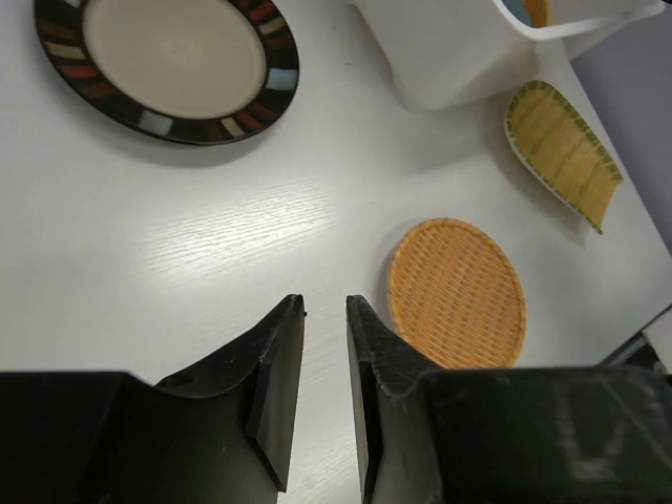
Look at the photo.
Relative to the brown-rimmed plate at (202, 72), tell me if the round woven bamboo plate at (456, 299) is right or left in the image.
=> right
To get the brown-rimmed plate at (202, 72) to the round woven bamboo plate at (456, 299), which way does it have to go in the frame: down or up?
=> down
